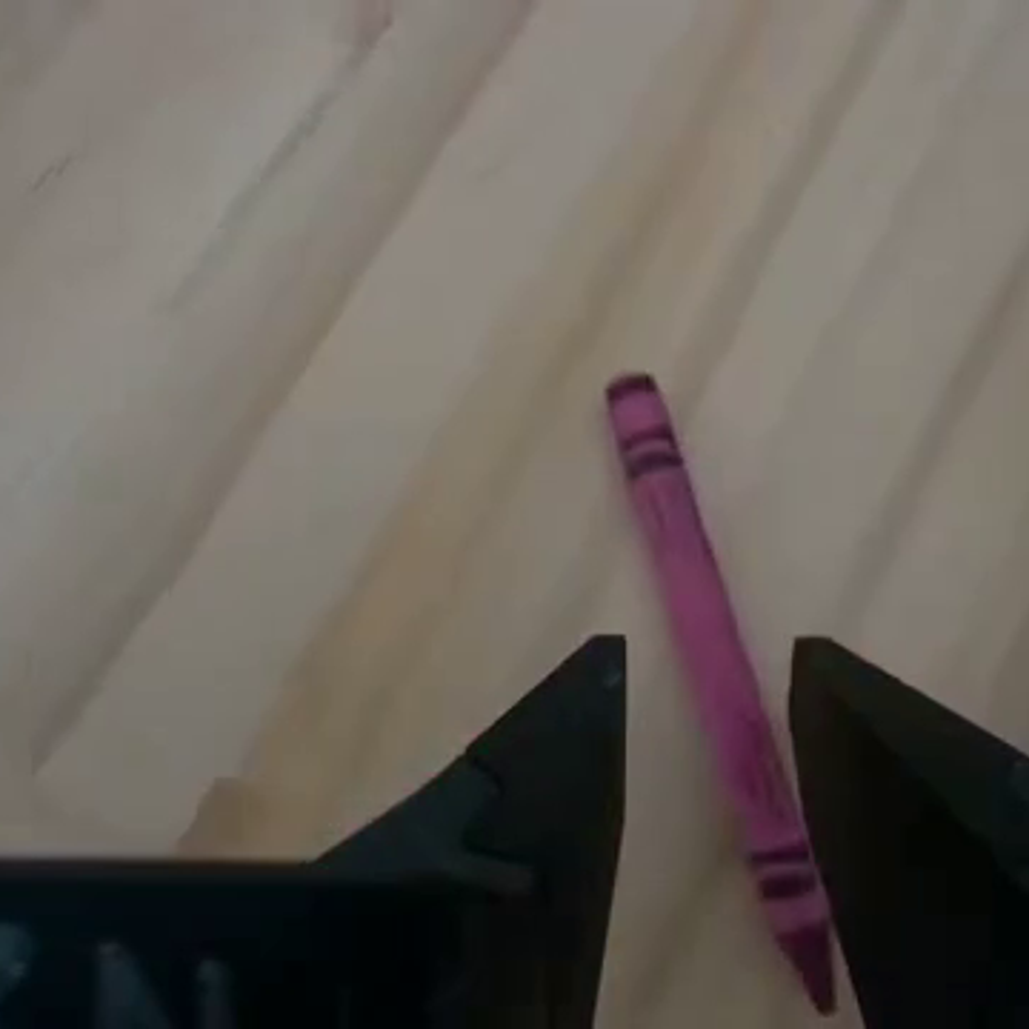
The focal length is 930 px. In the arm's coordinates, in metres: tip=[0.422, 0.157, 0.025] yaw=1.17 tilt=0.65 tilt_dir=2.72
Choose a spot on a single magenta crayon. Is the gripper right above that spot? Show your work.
Single magenta crayon: at (698, 604)
Going straight down, the gripper lands at: (703, 701)
Offset right in the picture ~ 0.000 m
Offset up in the picture ~ 0.013 m
Picture right, in the arm's axes = (cos(yaw), sin(yaw)) = (cos(1.17), sin(1.17)) = (0.390, 0.921)
Picture up, in the arm's axes = (-sin(yaw), cos(yaw)) = (-0.921, 0.390)
Move = offset right * picture right + offset up * picture up = 0.000 * (0.390, 0.921) + 0.013 * (-0.921, 0.390) = (-0.012, 0.005) m
Target = tip + move = (0.422, 0.157) + (-0.012, 0.005) = (0.410, 0.162) m
Distance to move = sqrt((-0.012)**2 + 0.005**2) = 0.013 m
Lined up (within 0.02 m)? 0.013 < 0.02, so yes
